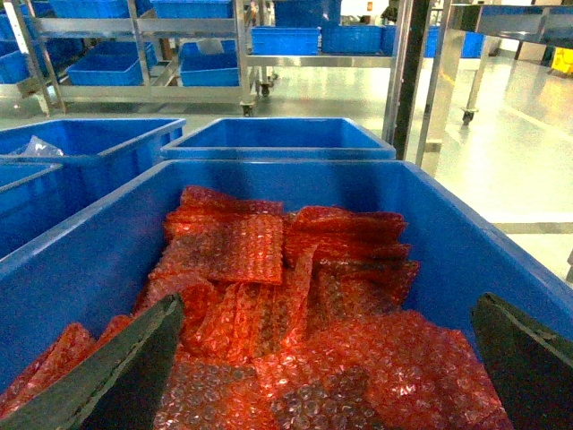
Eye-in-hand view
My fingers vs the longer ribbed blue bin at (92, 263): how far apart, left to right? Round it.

Left 0.18 m

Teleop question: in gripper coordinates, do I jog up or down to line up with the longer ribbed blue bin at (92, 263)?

Down

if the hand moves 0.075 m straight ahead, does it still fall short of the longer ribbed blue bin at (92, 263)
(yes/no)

Yes

